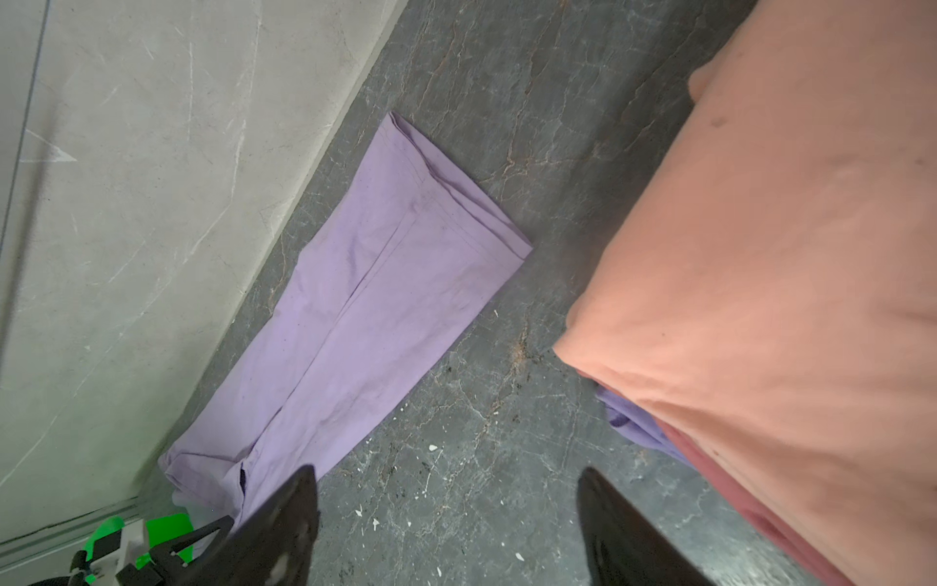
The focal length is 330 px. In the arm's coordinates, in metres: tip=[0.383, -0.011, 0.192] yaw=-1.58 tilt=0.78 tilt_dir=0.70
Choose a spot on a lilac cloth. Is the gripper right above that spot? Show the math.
Lilac cloth: pixel (415, 251)
Going straight down, the gripper lands at: (574, 386)
Error right in the picture ≈ -0.147 m
Error up in the picture ≈ 0.114 m
Picture right, in the arm's axes = (cos(yaw), sin(yaw)) = (cos(-1.58), sin(-1.58)) = (-0.009, -1.000)
Picture up, in the arm's axes = (-sin(yaw), cos(yaw)) = (1.000, -0.009)
Move = error right * picture right + error up * picture up = -0.147 * (-0.009, -1.000) + 0.114 * (1.000, -0.009) = (0.115, 0.146) m
Goal = tip + move = (0.383, -0.011) + (0.115, 0.146) = (0.498, 0.135) m
Distance to move = sqrt(0.115^2 + 0.146^2) = 0.186 m
Lined up (within 0.02 m)? 0.186 >= 0.02, so no
